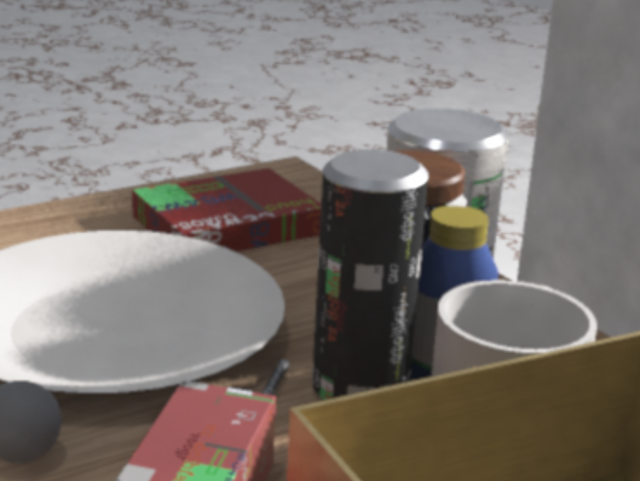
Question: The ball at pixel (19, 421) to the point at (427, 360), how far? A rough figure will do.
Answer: 23 cm

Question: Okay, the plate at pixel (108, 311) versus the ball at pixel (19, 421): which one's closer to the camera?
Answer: the ball

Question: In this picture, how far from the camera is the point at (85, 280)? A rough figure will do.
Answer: 75 cm

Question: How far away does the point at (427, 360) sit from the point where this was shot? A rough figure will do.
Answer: 65 cm

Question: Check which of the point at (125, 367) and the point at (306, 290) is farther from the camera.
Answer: the point at (306, 290)

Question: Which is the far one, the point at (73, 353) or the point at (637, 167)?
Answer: the point at (637, 167)

